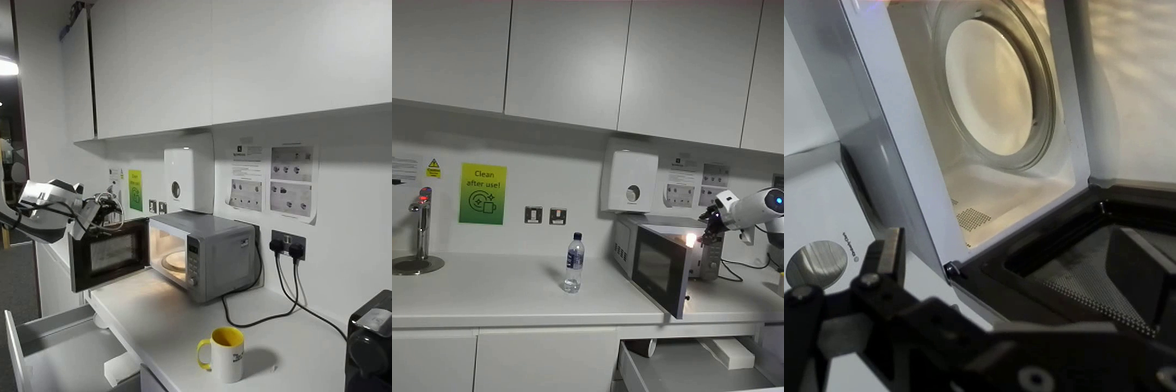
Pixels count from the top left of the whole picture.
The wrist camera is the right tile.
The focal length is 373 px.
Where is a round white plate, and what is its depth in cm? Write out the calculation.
Pixel: (988, 87)
Opposite edges: (964, 20), (1013, 153)
Apparent size = √((1013 - 964)² + (153 - 20)²) = 142 px
True size ≈ 19.2 cm
Distance from the camera = focal length · true size / apparent size = 373 · 19.2 / 142 = 50.4 cm
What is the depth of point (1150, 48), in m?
0.363
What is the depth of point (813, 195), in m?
0.491
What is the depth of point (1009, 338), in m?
0.085
